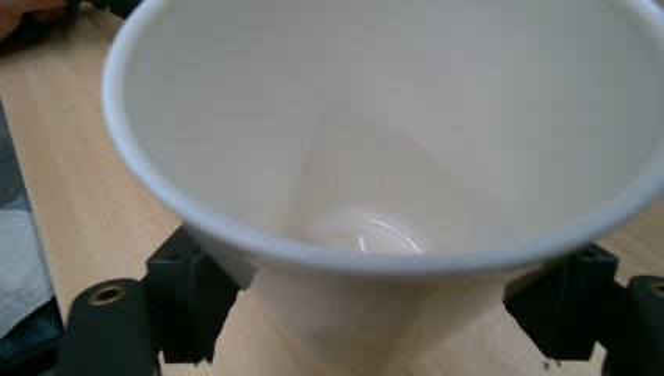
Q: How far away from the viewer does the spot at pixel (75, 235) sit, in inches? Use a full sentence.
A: The estimated depth of the spot at pixel (75, 235) from the camera is 7.8 inches.
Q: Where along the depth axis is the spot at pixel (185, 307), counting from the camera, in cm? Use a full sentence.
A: The distance from the camera to the spot at pixel (185, 307) is 6.8 centimetres.
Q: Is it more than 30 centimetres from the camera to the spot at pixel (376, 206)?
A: no
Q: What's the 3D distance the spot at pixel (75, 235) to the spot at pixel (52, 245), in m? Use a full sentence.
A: The 3D distance between the spot at pixel (75, 235) and the spot at pixel (52, 245) comes to 0.013 metres.
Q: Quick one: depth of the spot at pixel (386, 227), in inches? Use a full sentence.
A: The z-distance from the camera to the spot at pixel (386, 227) is 6.6 inches.
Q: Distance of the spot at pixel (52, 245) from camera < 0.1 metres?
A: no
